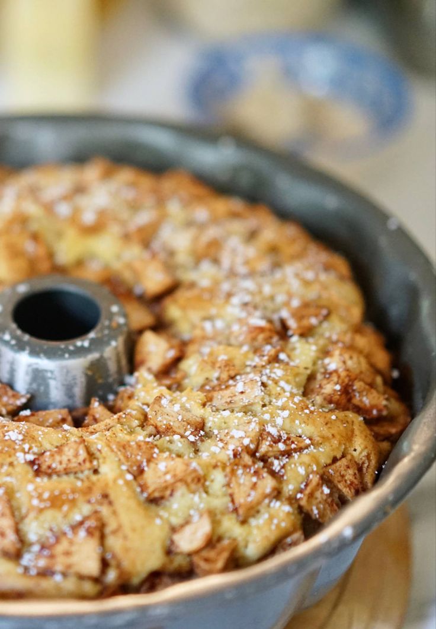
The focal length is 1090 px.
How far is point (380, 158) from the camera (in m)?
0.624
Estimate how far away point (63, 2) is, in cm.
59.6
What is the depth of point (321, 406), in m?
0.409
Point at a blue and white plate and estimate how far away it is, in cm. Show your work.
Location: (308, 82)
Endpoints: (195, 66), (410, 104)
Apparent span = sqrt((410 - 195)^2 + (104 - 66)^2) = 218 px
Physical span ≈ 12.7 cm
Distance = focal length * physical span / apparent span = 1090 * 12.7 / 218 = 63.5 cm
